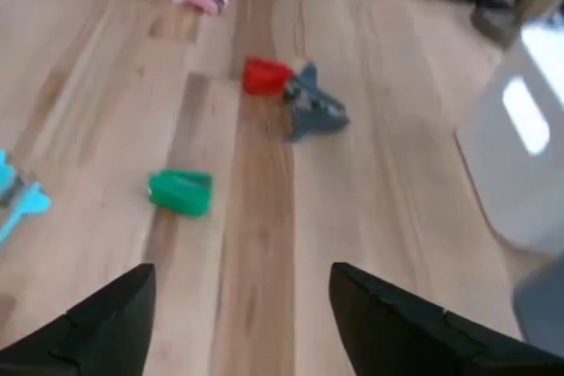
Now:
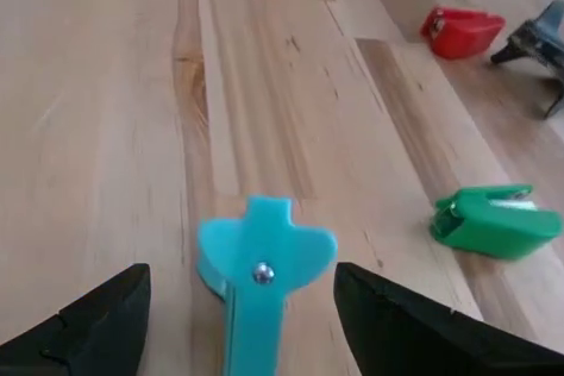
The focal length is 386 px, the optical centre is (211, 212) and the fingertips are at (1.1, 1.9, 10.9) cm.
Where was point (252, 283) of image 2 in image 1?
out of view
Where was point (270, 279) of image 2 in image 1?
out of view
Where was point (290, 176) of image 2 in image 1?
[80, 153]
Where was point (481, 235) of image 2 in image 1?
[163, 197]
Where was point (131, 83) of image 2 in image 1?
[14, 87]
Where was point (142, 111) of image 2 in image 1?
[11, 104]
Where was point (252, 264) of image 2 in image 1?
out of view
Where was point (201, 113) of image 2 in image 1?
[47, 110]
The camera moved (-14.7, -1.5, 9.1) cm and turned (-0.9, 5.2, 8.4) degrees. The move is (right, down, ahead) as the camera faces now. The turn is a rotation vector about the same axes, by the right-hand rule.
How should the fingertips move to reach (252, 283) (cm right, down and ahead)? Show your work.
In image 1: out of view, so can't triangulate
Depth by eye ≈ 9.1 cm
Right of the camera = (x − centre x) × depth / focal length = (252 − 211) × 9.1 / 386 = 1.0 cm
Down from the camera = (y − centre y) × depth / focal length = (283 − 212) × 9.1 / 386 = 1.7 cm
From the fingertips = (right, down, depth) − fingertips = (1.0, 1.7, 9.1) − (1.1, 1.9, 10.9) = (-0.1, -0.2, -1.8) cm
Between the fingers? yes
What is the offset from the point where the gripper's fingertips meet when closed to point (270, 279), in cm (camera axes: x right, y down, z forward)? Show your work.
In image 1: out of view, so can't triangulate
Depth by eye ≈ 9.1 cm
Right of the camera = (x − centre x) × depth / focal length = (270 − 211) × 9.1 / 386 = 1.4 cm
Down from the camera = (y − centre y) × depth / focal length = (279 − 212) × 9.1 / 386 = 1.6 cm
From the fingertips = (right, down, depth) − fingertips = (1.4, 1.6, 9.1) − (1.1, 1.9, 10.9) = (0.3, -0.3, -1.8) cm
Between the fingers? yes
